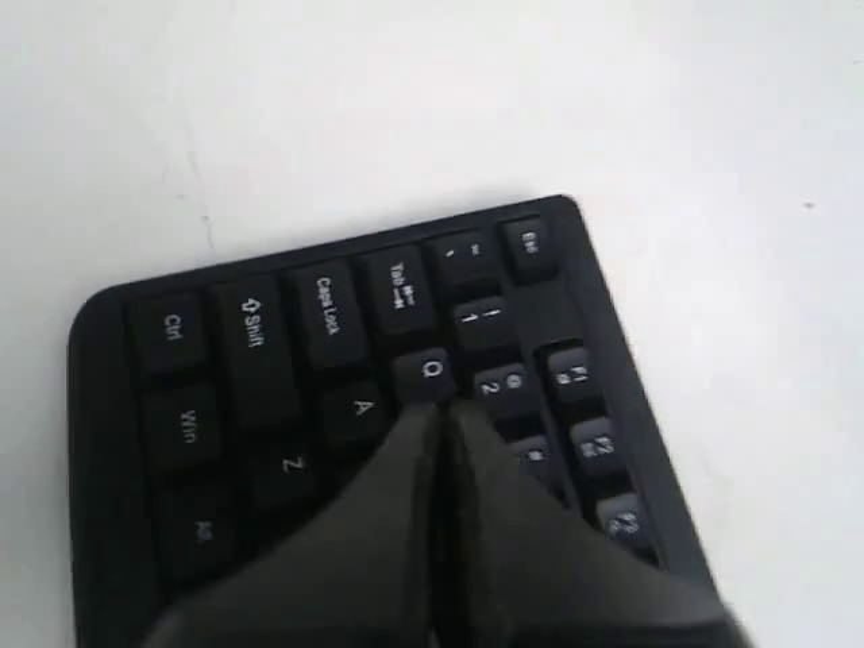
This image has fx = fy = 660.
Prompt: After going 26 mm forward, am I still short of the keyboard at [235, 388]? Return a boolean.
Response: True

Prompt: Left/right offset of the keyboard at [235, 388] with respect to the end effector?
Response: Maybe 48 mm left.

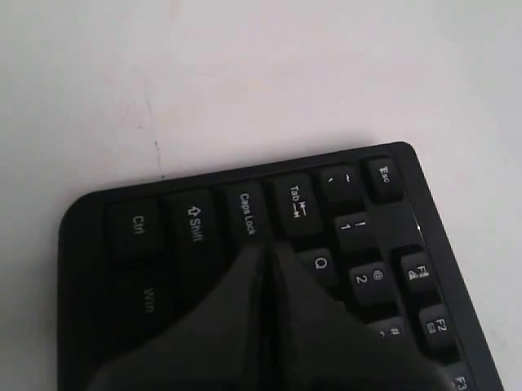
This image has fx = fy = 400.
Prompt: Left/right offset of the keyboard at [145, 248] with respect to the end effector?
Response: Maybe 39 mm left.

